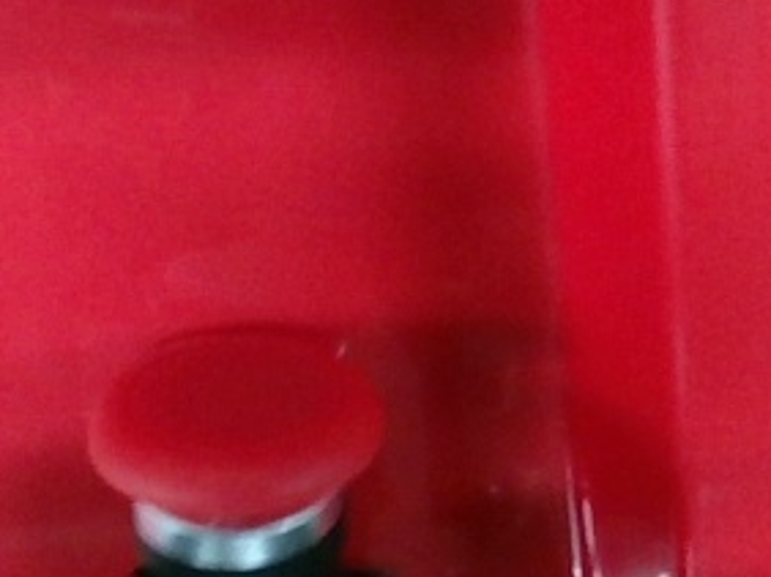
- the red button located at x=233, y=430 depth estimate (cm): 14.5
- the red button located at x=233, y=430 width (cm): 4.3
